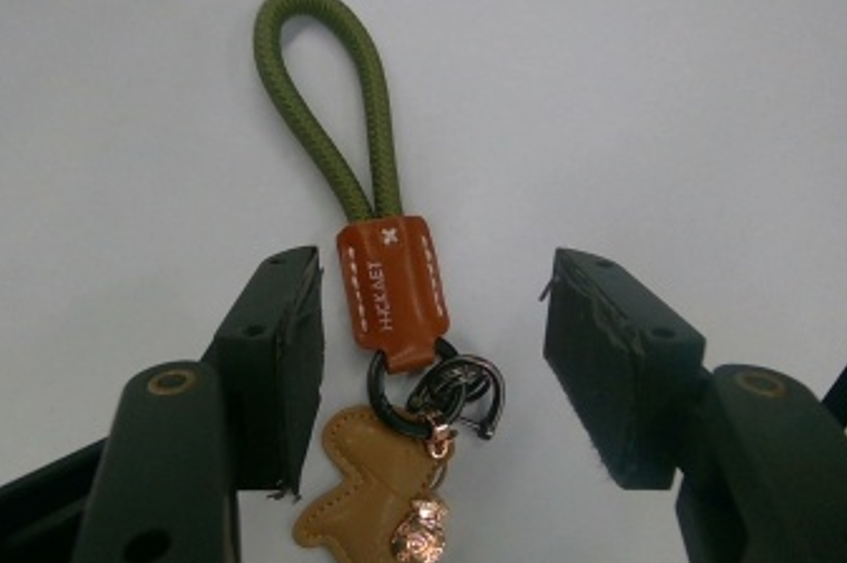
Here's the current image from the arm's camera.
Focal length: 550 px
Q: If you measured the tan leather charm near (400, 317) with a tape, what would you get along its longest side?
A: 4.0 cm
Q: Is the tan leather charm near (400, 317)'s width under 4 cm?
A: yes
